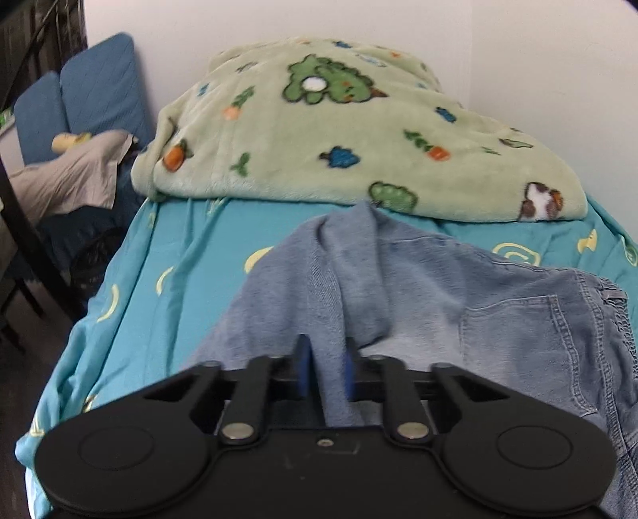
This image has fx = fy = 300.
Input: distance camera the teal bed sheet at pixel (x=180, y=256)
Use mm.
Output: 366 millimeters
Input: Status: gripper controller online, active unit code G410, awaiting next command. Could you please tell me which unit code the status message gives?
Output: G410
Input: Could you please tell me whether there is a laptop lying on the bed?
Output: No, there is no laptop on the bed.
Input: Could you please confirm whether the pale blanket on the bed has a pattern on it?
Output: Yes, the blanket has a pattern on it.
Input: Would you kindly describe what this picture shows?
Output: A black gripper is in front of a bed with a teal sheet, where a piece of blue denim clothing lies near a pale green patterned blanket, with a blue cushioned seat off to the left.
